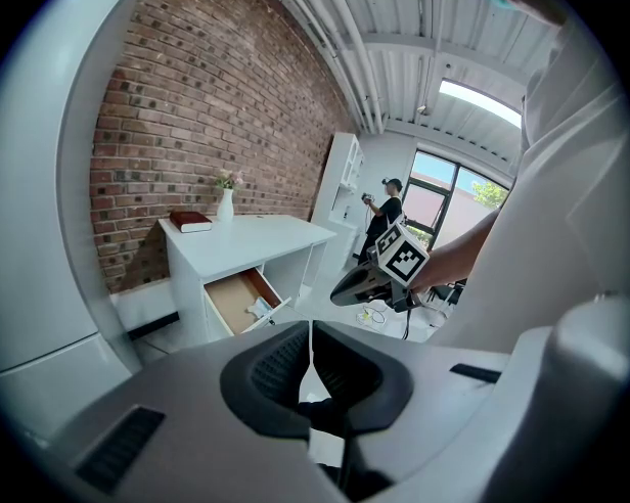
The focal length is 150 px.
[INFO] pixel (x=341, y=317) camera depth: 4.9 ft
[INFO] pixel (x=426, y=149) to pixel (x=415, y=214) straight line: 4.5 ft
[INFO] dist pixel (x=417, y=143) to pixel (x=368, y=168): 3.7 ft
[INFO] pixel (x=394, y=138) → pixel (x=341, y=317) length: 11.0 ft
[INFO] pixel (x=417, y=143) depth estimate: 7.6 ft
